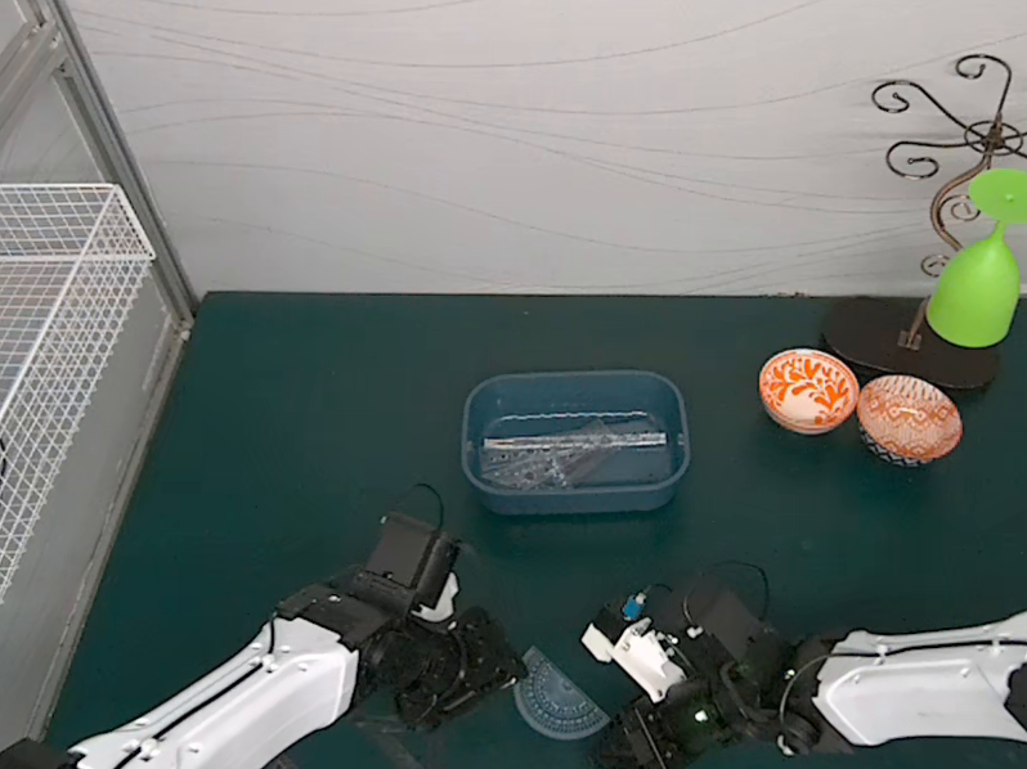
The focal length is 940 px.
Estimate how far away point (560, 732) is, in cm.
87.8
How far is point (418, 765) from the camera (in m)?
0.86
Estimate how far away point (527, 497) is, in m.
1.04
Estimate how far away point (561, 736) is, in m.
0.88
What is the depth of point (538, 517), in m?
1.02
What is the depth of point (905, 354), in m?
1.17
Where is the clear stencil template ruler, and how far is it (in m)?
(552, 462), 1.064 m
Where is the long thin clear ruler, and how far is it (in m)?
(560, 441), 1.076 m
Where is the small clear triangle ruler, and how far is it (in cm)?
(424, 752), 86.8 cm
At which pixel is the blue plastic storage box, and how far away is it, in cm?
(534, 441), 107.8 cm
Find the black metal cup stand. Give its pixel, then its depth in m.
(891, 340), 1.173 m
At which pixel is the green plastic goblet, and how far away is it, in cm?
(977, 295), 92.8 cm
